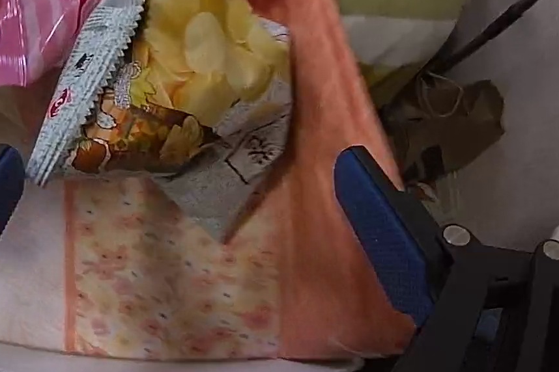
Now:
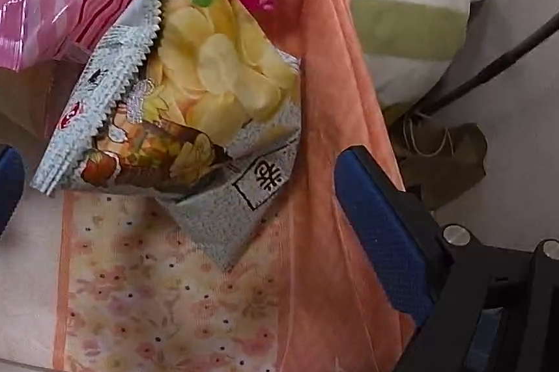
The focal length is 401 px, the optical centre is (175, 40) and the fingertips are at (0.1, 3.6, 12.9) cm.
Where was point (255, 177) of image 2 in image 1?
[246, 151]
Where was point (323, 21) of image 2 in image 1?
out of view
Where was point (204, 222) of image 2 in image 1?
[198, 197]
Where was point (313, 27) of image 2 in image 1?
out of view
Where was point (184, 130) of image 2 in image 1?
[172, 113]
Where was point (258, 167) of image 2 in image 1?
[249, 142]
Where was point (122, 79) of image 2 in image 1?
[108, 64]
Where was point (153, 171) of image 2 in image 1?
[143, 155]
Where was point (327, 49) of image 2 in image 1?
[305, 18]
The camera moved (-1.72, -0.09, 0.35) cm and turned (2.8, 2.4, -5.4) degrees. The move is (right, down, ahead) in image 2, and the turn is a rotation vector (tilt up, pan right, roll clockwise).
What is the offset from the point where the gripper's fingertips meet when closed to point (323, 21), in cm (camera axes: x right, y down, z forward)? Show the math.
Match in image 1: out of view, so can't triangulate
Estimated depth ≈ 17.5 cm
Right of the camera ≈ 6.8 cm
Down from the camera ≈ -0.9 cm
Offset = (right, down, depth) - fingertips = (6.8, -0.9, 17.5) - (0.1, 3.6, 12.9) = (6.7, -4.5, 4.6) cm
Would the fingertips close on that exact spot? no
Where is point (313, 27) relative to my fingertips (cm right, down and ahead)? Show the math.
Match in image 1: out of view, so can't triangulate
Estimated depth ≈ 18.3 cm
Right of the camera ≈ 6.6 cm
Down from the camera ≈ -0.6 cm
Offset = (right, down, depth) - fingertips = (6.6, -0.6, 18.3) - (0.1, 3.6, 12.9) = (6.5, -4.2, 5.4) cm
Would the fingertips close on that exact spot? no
